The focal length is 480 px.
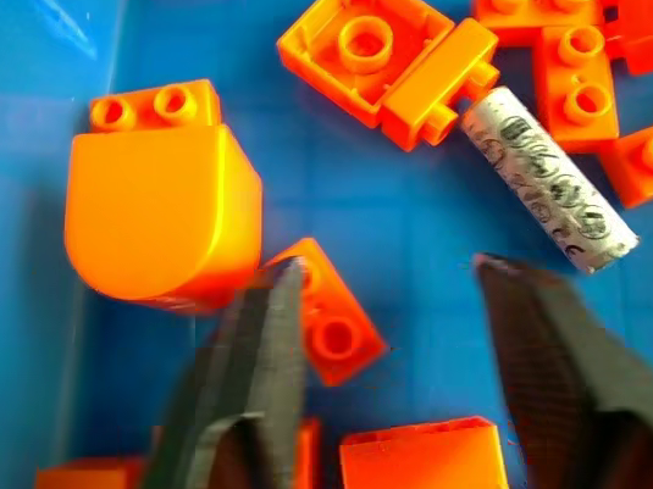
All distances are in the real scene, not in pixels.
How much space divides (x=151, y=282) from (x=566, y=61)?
4.30 inches

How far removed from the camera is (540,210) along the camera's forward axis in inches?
4.31

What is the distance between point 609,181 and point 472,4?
61 millimetres

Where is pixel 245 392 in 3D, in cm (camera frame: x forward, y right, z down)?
(6.3, -1.1, 1.9)

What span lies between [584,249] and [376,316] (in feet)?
0.161

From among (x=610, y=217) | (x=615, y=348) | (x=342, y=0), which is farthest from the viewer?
(x=342, y=0)

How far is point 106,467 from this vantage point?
0.316ft

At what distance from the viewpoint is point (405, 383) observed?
0.110 metres

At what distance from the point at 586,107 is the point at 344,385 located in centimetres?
9.0

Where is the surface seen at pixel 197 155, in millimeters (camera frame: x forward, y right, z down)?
(93, -25, -17)

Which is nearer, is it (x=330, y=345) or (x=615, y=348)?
(x=615, y=348)

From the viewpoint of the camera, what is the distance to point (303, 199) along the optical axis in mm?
124

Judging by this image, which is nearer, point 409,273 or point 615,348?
point 615,348

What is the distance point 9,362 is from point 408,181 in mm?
97

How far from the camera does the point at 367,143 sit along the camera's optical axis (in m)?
0.127

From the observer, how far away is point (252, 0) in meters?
0.141

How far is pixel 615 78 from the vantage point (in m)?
0.124

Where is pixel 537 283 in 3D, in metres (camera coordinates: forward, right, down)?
(0.078, 0.035, 0.006)

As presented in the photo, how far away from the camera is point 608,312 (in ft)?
0.364

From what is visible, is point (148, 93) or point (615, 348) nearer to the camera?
point (615, 348)

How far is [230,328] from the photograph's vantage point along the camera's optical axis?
0.080 meters

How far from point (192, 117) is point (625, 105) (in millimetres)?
111

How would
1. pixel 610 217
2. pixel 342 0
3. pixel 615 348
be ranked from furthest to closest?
pixel 342 0 > pixel 610 217 > pixel 615 348
